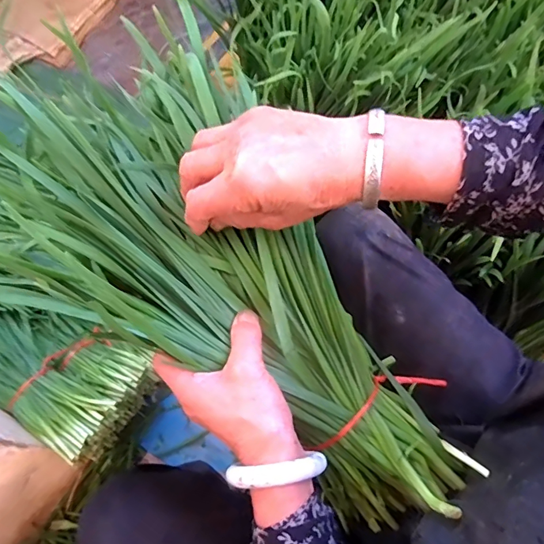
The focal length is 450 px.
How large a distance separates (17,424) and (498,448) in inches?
26.06

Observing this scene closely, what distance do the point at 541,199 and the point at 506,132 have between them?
0.154ft

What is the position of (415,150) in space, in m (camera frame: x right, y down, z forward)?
(0.088, -0.073, 0.285)

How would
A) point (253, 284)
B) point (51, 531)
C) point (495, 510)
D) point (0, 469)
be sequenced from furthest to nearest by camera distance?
point (51, 531) → point (0, 469) → point (253, 284) → point (495, 510)

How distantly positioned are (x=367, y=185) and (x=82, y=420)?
23.13 inches

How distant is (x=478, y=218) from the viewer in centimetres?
31.3

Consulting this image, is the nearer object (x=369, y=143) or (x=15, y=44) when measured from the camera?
(x=369, y=143)

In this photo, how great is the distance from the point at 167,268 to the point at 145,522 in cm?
22.8

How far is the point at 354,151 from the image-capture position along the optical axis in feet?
0.94

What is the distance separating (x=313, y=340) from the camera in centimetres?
35.3

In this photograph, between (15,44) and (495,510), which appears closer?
(495,510)

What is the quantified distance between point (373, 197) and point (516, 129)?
0.313 feet

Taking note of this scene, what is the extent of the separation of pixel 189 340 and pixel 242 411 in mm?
65

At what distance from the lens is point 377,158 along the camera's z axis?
0.934ft

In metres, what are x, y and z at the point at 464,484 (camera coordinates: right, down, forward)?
(0.164, 0.182, 0.358)

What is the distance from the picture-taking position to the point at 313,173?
286mm

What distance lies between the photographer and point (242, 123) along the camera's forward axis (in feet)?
0.97

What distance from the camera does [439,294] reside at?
469 mm

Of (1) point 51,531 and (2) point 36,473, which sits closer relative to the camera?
(2) point 36,473

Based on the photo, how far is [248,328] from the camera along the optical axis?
33.0 cm

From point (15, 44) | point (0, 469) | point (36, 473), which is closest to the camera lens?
point (0, 469)

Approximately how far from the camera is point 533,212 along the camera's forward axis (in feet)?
0.97

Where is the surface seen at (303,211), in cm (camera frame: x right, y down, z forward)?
(2.1, -3.8, 30.1)
